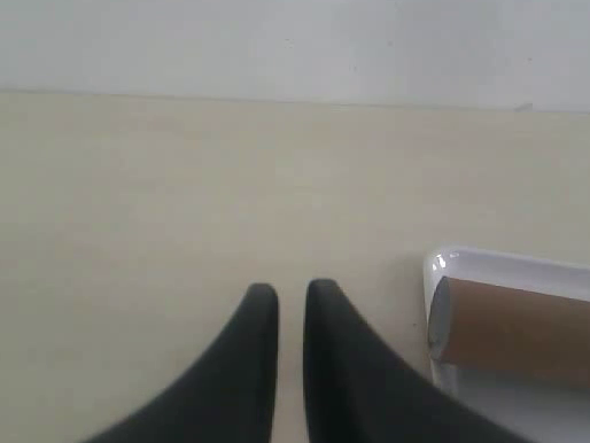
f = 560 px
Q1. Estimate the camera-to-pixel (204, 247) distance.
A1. 42.3 cm

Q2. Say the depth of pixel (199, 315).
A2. 36.5 cm

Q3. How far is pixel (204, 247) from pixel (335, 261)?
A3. 9.8 cm

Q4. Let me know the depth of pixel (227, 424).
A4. 6.5 cm

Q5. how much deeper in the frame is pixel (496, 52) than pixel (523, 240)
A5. 18.4 cm

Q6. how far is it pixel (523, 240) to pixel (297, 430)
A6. 25.3 cm

